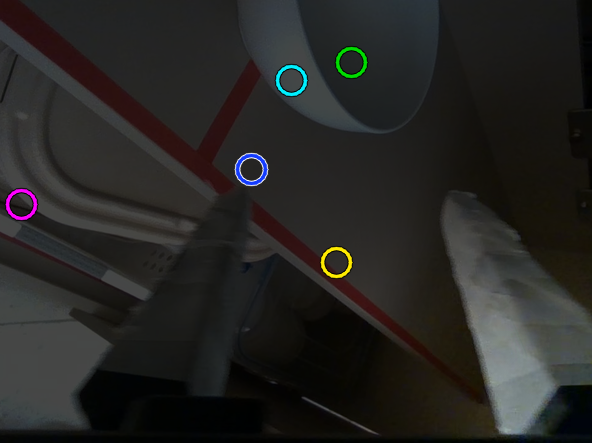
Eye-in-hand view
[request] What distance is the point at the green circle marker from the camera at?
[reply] approx. 202 mm
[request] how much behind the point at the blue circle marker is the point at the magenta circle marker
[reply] approx. 132 mm
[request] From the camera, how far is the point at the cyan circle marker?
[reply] approx. 156 mm
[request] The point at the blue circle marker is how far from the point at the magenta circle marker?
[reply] approx. 244 mm
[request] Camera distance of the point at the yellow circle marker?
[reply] approx. 271 mm
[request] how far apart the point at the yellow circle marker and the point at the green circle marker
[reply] approx. 129 mm
